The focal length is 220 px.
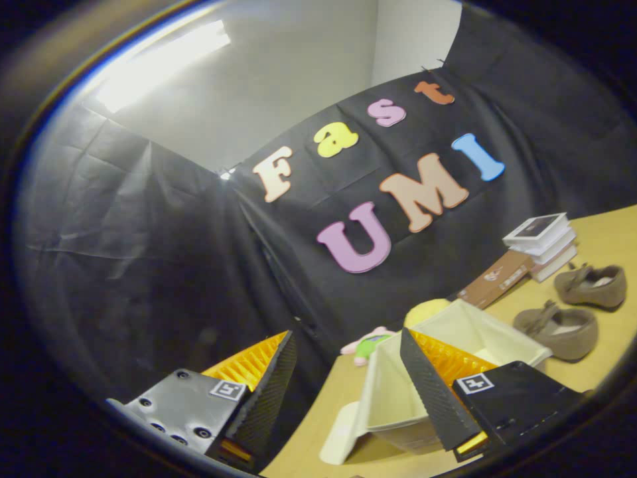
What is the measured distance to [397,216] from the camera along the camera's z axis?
38.29 inches

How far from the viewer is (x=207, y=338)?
22.08 inches

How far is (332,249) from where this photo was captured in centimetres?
104.7

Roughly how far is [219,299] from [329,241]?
58.7 cm

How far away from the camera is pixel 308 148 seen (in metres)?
1.110

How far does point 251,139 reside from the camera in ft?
4.095

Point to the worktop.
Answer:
(616, 239)

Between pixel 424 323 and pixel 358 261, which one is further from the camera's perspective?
pixel 358 261

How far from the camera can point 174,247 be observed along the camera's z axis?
2.131 ft

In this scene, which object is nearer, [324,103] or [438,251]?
[438,251]

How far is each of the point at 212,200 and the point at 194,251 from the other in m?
0.360

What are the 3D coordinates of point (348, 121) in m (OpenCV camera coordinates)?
(0.141, -0.764, 1.058)

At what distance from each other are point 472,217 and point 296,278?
945mm

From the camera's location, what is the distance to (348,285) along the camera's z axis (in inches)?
41.21

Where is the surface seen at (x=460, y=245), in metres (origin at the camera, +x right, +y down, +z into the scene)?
(0.678, 0.029, 0.883)

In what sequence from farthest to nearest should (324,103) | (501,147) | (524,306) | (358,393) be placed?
(324,103) > (501,147) > (358,393) > (524,306)

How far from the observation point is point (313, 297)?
1055 mm

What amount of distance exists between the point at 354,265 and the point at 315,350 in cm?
54.2
